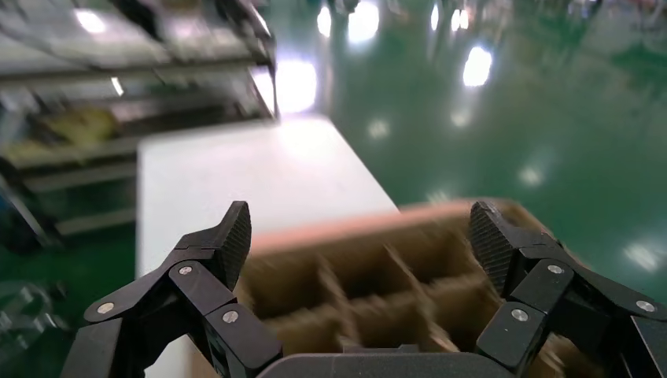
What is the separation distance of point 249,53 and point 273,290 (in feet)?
3.78

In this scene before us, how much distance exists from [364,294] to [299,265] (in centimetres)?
12.2

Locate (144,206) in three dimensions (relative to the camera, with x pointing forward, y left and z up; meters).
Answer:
(0.798, 0.449, -0.034)

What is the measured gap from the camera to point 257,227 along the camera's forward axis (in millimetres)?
765

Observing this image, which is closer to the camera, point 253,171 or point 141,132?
point 253,171

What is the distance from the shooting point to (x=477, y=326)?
414 millimetres

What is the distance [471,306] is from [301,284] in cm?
19.9

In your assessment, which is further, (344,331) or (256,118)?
(256,118)

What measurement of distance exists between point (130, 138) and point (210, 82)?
601 mm

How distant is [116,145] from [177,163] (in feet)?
2.69

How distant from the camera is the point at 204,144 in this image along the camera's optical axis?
100.3 centimetres

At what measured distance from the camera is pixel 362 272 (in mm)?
436

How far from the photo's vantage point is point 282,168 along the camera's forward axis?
36.90 inches

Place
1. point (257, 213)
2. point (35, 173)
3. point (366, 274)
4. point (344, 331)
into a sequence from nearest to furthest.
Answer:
point (344, 331), point (366, 274), point (257, 213), point (35, 173)

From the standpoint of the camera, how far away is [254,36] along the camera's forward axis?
1420 millimetres

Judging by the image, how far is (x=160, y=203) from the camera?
809 mm

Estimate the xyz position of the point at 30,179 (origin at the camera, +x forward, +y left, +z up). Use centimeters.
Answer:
(146.2, 131.7, 5.2)

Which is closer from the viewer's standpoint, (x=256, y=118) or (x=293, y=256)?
(x=293, y=256)

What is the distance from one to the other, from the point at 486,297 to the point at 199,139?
35.66 inches

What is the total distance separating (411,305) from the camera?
1.147ft

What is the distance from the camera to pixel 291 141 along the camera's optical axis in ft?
3.41

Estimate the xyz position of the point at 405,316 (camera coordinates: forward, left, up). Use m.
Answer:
(0.354, -0.072, -0.128)

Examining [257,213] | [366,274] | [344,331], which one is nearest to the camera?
[344,331]
